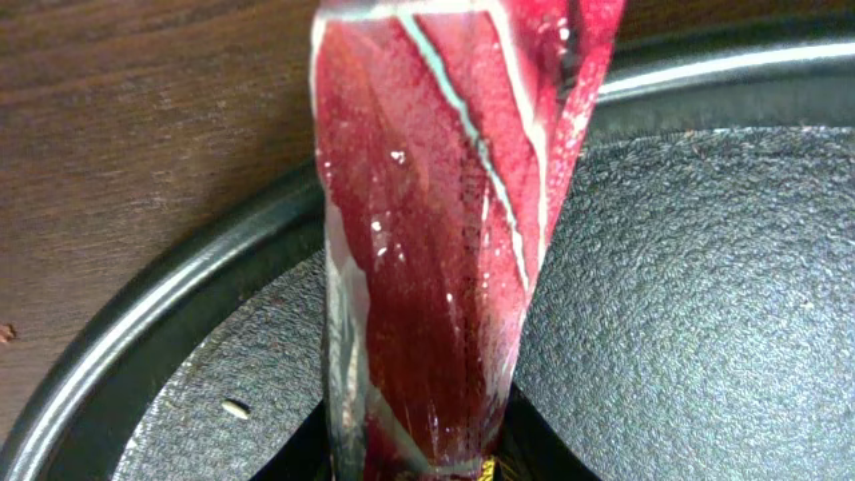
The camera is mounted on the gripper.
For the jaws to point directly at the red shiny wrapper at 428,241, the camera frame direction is up.
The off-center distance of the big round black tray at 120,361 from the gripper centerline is 3 in to the left.
